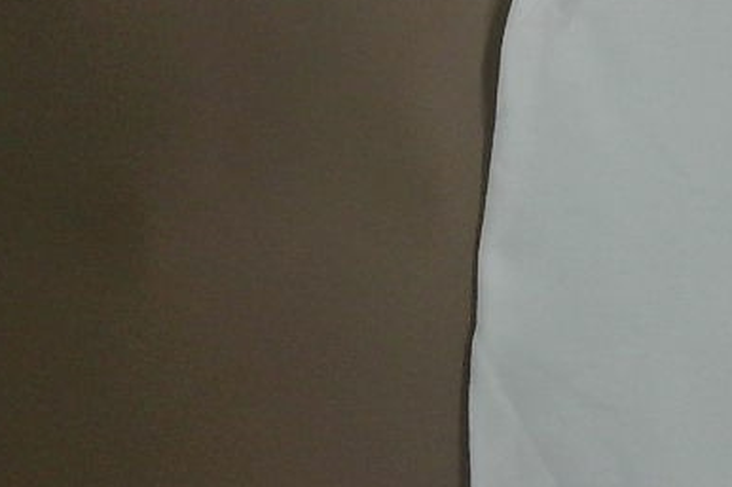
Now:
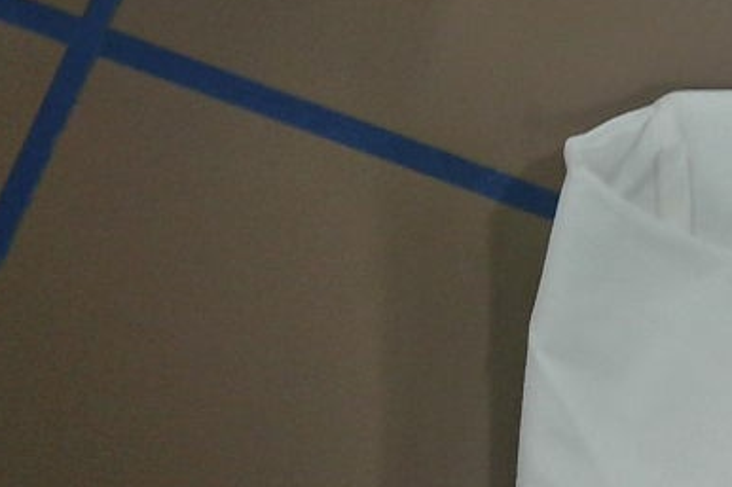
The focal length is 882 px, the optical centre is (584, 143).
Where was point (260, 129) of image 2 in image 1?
out of view
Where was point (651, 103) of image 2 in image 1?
out of view
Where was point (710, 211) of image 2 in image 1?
out of view
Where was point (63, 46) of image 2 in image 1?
out of view
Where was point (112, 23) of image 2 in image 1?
out of view
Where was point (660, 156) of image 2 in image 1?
out of view
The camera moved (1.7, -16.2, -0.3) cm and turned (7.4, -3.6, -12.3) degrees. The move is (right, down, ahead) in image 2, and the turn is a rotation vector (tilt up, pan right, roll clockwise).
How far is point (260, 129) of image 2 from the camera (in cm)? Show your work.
Same point in image 1: out of view, so can't triangulate
Depth by eye ≈ 29.7 cm
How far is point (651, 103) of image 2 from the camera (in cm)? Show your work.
Same point in image 1: out of view, so can't triangulate
Depth by eye ≈ 32.0 cm
